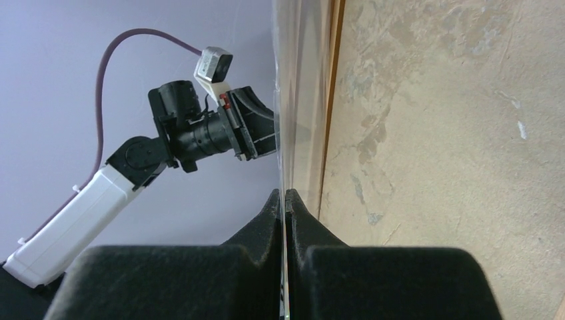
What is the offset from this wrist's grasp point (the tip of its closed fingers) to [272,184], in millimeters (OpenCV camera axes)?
(-36, 31, 541)

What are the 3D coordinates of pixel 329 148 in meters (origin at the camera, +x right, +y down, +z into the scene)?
(0.056, -0.022, 0.392)

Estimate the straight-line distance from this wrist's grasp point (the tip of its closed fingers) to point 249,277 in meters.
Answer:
0.11

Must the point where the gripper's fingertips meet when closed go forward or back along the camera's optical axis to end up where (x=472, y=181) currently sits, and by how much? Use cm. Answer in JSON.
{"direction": "forward", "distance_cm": 2.3}

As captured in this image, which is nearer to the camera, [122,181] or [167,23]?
[122,181]

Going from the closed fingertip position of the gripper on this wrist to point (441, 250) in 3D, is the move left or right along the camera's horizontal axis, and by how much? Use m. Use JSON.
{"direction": "right", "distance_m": 0.020}

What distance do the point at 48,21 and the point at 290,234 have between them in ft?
1.92

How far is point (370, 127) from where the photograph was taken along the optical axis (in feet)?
0.94

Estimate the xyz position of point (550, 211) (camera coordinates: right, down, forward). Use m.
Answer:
(0.121, 0.021, 0.132)

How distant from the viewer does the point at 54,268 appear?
38.9 centimetres

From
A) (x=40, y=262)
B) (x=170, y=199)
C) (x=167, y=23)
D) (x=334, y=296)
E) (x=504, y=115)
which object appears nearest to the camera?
(x=334, y=296)

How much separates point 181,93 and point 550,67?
1.337ft

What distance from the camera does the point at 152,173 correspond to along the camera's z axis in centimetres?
41.9

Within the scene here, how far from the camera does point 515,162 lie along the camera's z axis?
14.7cm

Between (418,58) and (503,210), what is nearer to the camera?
(503,210)

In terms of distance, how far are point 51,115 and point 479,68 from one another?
2.106 feet

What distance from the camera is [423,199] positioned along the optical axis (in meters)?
0.21

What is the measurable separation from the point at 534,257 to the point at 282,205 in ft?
0.42

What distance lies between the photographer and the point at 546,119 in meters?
0.13

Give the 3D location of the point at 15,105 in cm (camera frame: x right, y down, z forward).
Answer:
(-47.3, -10.3, 49.6)

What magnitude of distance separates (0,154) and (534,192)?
2.469 ft

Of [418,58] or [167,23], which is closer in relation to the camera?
[418,58]

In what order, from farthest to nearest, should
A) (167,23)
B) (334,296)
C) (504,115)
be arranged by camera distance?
(167,23) → (504,115) → (334,296)

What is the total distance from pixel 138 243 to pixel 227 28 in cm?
52.9

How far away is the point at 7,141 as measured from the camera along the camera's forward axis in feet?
1.70

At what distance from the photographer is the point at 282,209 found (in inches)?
4.41

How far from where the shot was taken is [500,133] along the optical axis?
15.5cm
